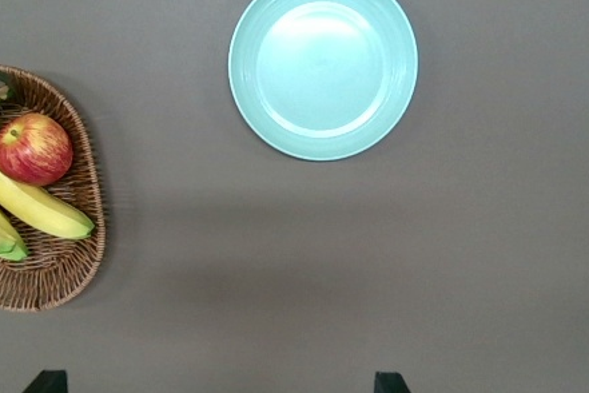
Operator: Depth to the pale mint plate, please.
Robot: 55.3 cm
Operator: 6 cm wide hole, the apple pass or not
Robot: Nope
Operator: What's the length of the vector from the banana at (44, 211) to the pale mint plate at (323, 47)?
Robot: 34.6 cm
